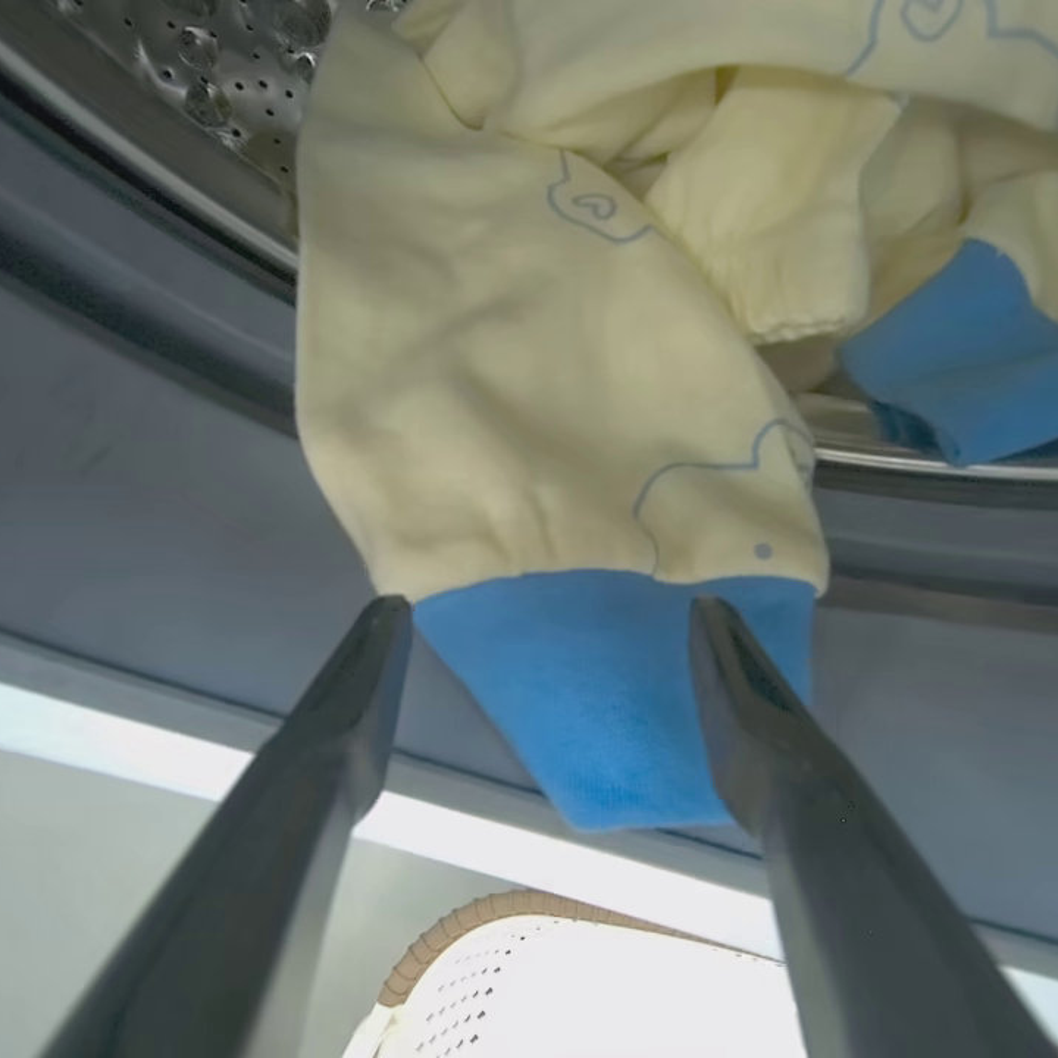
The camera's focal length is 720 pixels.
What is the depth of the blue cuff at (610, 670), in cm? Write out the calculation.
Physical size ~ 4.6 cm
Opposite edges: (603, 830), (616, 570)
Size in pixels = sqrt((616 - 603)**2 + (830 - 570)**2) = 260 px
Depth = focal length * physical size / size in pixels = 720 * 4.6 / 260 = 12.7 cm
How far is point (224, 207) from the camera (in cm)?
14.3
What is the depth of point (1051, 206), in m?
0.168
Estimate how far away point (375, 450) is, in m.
0.141
